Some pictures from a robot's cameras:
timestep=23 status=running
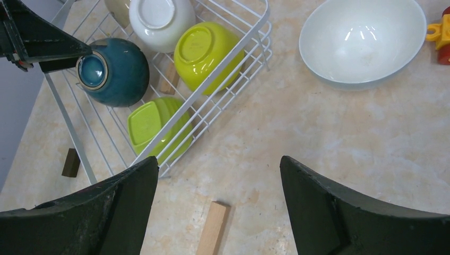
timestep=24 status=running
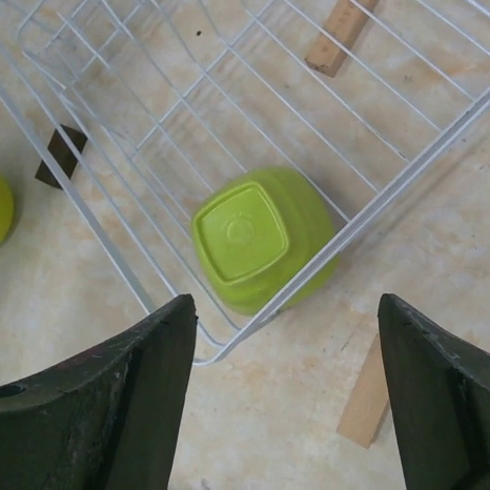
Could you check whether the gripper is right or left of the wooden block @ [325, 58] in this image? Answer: Left.
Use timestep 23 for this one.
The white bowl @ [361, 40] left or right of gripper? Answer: Right.
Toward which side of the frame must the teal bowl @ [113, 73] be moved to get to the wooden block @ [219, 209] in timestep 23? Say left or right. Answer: Right.
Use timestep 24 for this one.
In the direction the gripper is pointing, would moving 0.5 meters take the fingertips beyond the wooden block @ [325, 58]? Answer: Yes.
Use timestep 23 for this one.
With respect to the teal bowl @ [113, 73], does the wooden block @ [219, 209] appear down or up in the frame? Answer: Down.
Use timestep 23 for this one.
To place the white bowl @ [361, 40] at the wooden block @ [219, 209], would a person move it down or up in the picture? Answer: Down.
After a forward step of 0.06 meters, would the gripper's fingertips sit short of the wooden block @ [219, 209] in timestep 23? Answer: No.
